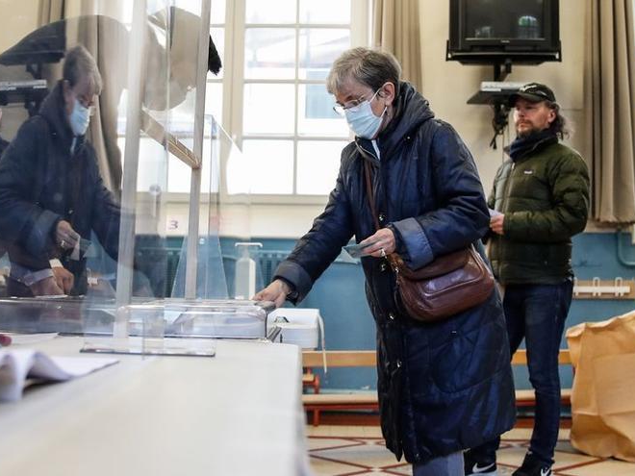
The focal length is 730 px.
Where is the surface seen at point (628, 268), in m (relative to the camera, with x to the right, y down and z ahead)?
(1.70, 0.17, 4.05)

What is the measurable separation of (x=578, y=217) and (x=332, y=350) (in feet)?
5.72

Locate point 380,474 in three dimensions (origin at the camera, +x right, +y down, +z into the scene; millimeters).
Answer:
(232, 873, 2696)

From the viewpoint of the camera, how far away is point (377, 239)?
1.36 metres

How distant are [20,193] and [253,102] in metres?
3.55

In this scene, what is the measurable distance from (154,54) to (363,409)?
3.05m

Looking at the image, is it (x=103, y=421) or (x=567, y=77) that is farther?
(x=567, y=77)

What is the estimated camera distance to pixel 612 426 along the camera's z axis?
2.98 m

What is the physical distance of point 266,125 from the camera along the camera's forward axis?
4.38 metres

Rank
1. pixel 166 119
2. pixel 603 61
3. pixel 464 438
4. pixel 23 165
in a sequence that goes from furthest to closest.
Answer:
pixel 603 61
pixel 464 438
pixel 166 119
pixel 23 165

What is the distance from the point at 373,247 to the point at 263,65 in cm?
325

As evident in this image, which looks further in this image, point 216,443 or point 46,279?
point 46,279

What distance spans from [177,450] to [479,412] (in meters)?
1.15

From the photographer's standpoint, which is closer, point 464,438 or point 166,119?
point 166,119

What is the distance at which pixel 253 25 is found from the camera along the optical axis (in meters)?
4.41

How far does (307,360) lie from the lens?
3.38m

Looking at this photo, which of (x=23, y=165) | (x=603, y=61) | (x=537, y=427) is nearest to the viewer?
(x=23, y=165)

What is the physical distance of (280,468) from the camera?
12.6 inches

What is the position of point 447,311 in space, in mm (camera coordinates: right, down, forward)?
(248, 139, 1397)

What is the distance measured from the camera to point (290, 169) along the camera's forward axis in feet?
14.3

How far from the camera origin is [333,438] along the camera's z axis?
11.2 ft

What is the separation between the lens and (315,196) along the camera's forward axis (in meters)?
4.28

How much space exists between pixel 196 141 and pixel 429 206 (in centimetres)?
49
